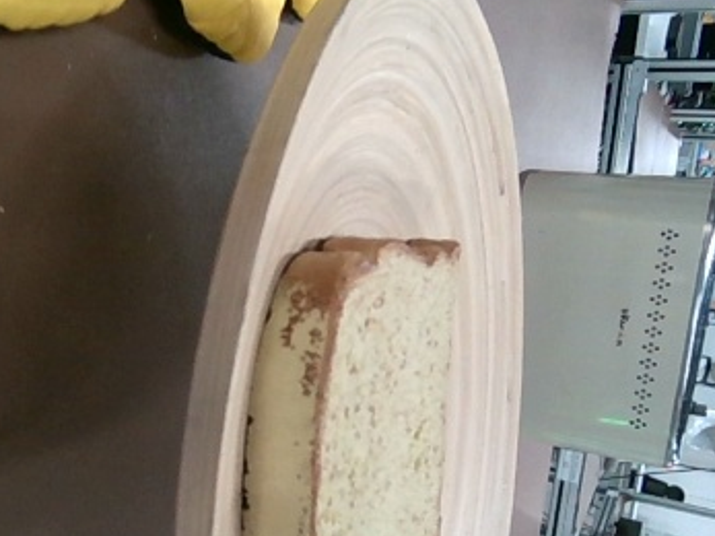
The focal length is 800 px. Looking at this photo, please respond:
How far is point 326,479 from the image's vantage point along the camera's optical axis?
17.0 centimetres

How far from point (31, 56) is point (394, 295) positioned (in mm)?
117

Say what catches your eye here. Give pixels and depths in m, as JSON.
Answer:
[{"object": "plate", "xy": [384, 104], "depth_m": 0.227}, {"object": "bread", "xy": [376, 433], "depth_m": 0.196}]

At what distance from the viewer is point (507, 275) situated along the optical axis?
0.334m

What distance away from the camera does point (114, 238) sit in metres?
0.251

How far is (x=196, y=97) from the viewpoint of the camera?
0.288m

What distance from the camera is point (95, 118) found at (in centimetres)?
23.8

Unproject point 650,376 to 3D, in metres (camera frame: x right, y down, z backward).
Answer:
(0.235, 0.089, -0.680)

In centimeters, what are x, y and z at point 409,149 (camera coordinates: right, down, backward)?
(1.4, -3.5, -24.9)

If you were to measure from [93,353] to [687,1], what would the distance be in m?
1.216

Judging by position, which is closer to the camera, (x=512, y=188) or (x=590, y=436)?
(x=512, y=188)

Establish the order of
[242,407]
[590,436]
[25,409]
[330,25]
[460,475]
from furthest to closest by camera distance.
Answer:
[590,436] > [460,475] > [25,409] > [330,25] > [242,407]

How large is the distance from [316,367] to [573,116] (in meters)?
0.980

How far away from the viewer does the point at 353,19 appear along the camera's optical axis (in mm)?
189

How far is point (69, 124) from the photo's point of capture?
227 millimetres

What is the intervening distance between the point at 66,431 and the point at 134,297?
5.2cm

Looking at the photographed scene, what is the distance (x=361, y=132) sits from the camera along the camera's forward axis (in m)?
0.219

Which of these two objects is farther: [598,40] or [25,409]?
[598,40]
